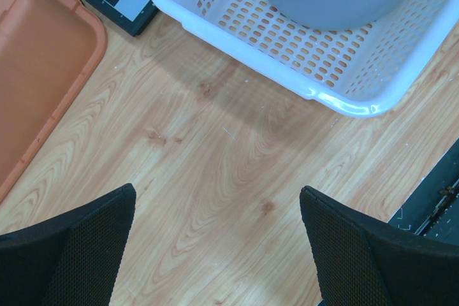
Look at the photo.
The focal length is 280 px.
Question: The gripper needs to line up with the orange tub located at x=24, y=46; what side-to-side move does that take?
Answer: 22.4cm to the left

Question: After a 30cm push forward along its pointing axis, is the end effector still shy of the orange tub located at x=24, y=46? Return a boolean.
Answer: false

